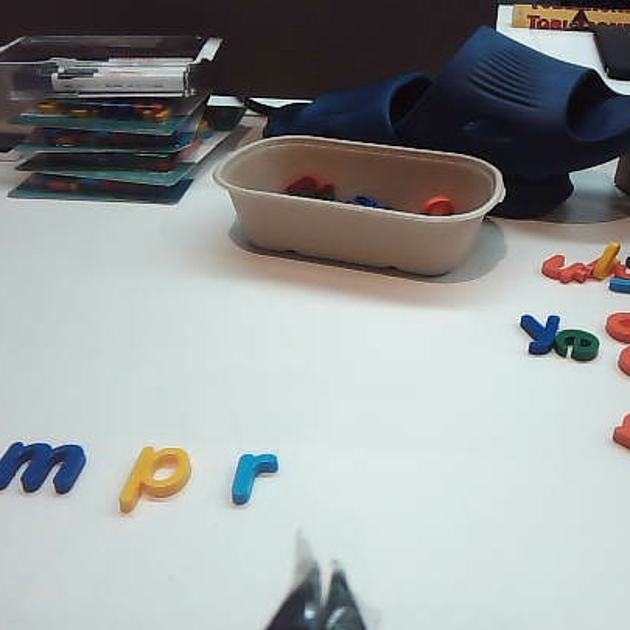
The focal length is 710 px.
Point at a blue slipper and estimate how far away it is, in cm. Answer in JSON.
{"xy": [504, 111], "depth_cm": 49.4}
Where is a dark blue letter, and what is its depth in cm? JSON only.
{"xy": [39, 469], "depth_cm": 29.6}
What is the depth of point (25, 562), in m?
0.261
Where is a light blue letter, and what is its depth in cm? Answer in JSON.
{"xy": [252, 475], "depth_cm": 29.5}
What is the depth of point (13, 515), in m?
0.279
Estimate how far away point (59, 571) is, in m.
0.258
